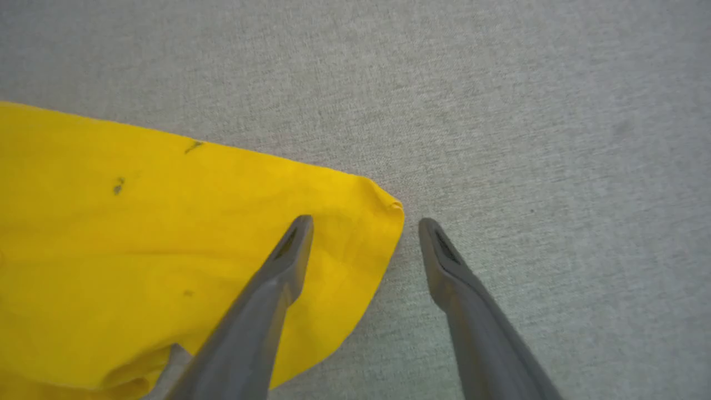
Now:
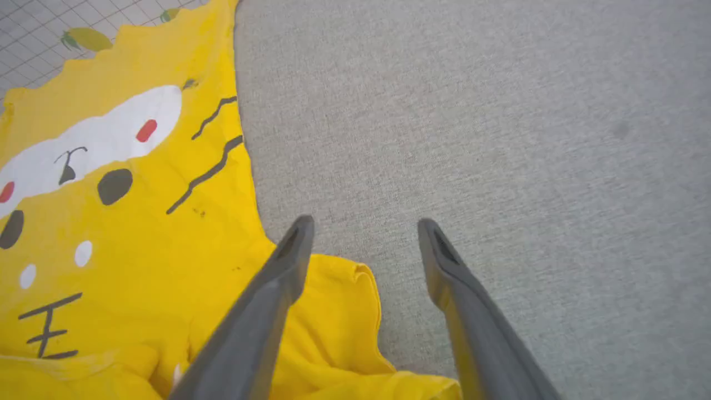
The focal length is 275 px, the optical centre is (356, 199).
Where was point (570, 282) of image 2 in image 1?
[616, 379]
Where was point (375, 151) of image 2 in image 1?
[392, 181]
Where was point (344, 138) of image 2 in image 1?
[346, 154]
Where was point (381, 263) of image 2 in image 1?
[394, 349]
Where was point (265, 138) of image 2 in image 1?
[225, 137]
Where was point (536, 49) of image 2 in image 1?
[617, 48]
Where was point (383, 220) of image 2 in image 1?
[399, 288]
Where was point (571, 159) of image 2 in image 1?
[642, 221]
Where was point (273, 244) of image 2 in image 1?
hidden
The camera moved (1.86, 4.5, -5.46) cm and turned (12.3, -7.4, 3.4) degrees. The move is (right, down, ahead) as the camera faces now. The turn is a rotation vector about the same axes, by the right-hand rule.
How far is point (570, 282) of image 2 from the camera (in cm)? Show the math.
In image 1: (616, 379)
Lens distortion: too large to triangulate
Depth by eye ≈ 12.7 cm
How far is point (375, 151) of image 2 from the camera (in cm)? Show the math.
In image 1: (392, 181)
Lens distortion: small
Corrected for the turn = (392, 181) rotated by (-12.3, 7.4, -3.4) degrees = (430, 237)
Shift in y = 237 − 151 = 86 px
Pixels from centre = 237 − 199 = 38 px
Depth = (focal length × move down − pixels from centre × move ahead) / shift = (275 × 4.5 − 38 × (-5.46)) / 86 = (1237.5 − (-207.48)) / 86 = 1444.98 / 86 = 16.8 cm
